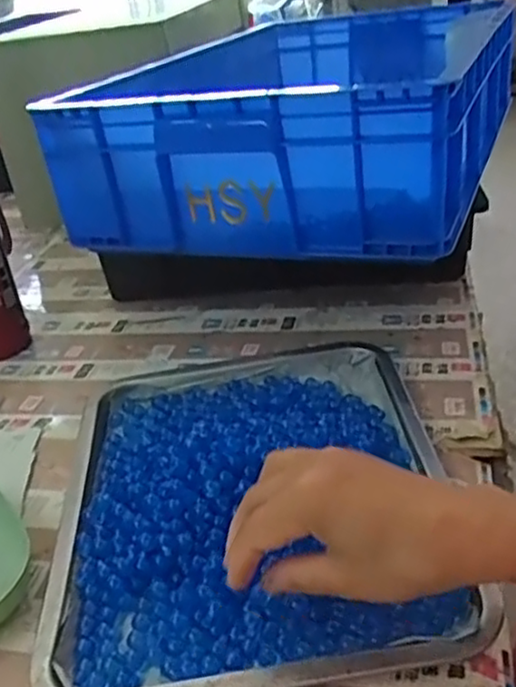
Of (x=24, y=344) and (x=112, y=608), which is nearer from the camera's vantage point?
(x=112, y=608)

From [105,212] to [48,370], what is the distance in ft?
0.55

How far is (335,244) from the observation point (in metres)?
0.60

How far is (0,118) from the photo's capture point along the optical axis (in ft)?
3.45

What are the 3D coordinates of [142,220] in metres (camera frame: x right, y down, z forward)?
(-0.111, -0.118, 0.668)

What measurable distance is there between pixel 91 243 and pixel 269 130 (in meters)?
0.23

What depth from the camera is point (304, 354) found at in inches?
24.24

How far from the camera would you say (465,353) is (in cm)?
62.1

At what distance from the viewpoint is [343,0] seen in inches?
73.40

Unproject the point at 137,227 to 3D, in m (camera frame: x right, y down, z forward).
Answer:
(-0.117, -0.112, 0.674)

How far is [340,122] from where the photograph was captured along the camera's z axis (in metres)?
0.55

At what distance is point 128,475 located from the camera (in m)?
0.49

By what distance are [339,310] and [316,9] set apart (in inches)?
67.96

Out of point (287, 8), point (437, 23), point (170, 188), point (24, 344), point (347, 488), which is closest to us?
point (347, 488)

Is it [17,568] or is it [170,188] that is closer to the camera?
[17,568]

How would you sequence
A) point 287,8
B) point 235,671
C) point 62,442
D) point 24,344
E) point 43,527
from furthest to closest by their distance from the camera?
1. point 287,8
2. point 24,344
3. point 62,442
4. point 43,527
5. point 235,671

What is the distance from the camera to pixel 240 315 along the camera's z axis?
29.47 inches

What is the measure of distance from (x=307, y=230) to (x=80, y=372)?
265 mm

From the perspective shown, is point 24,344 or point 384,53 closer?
point 24,344

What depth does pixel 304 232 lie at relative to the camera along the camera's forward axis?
2.021 feet

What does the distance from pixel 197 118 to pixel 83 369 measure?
26.8cm

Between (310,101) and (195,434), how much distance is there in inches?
10.84

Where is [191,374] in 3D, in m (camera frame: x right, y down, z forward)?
(-0.059, 0.028, 0.616)
